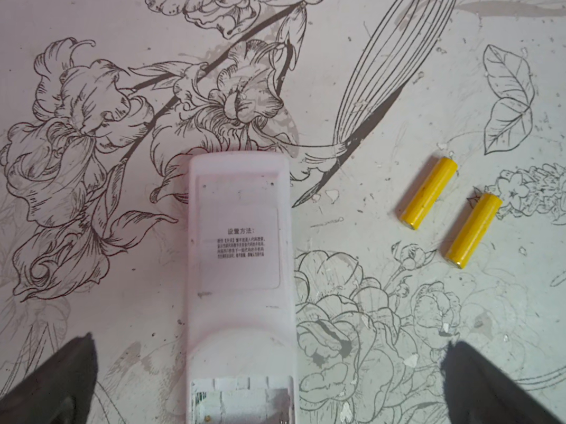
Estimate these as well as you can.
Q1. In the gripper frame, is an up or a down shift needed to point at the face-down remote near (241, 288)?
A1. down

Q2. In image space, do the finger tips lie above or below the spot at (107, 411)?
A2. above

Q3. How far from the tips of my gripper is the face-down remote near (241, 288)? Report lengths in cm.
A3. 9.1

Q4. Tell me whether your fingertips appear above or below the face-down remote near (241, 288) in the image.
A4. below

